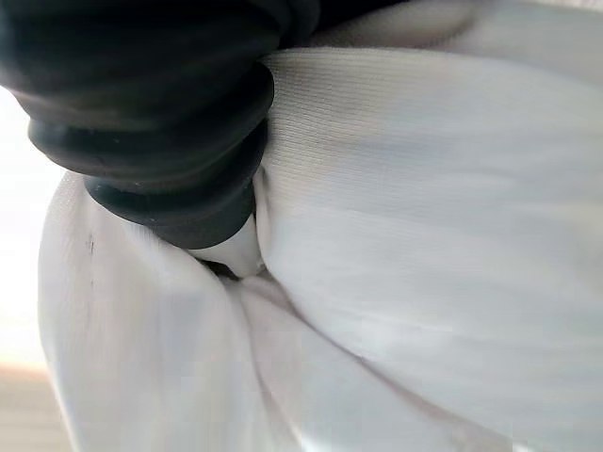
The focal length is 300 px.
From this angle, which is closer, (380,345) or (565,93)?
(565,93)

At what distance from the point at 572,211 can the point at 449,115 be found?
0.038 metres

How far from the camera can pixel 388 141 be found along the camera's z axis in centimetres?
6.3

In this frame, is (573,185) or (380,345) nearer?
(573,185)

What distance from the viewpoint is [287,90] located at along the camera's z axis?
0.060 metres

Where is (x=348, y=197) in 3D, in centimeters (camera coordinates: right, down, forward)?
(1.3, -0.9, 6.6)

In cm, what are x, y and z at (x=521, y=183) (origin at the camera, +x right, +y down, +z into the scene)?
(5.4, -1.3, 6.9)

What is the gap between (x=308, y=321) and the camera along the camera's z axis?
0.098 meters

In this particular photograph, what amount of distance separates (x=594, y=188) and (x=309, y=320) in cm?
7.9

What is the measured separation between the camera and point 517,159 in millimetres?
67

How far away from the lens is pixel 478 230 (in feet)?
0.238

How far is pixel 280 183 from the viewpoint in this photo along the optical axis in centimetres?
6.8

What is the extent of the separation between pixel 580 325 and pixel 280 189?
0.085m

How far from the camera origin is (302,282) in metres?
0.086

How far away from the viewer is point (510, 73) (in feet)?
0.197

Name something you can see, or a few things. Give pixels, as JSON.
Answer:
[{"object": "white cloth", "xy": [424, 236]}]
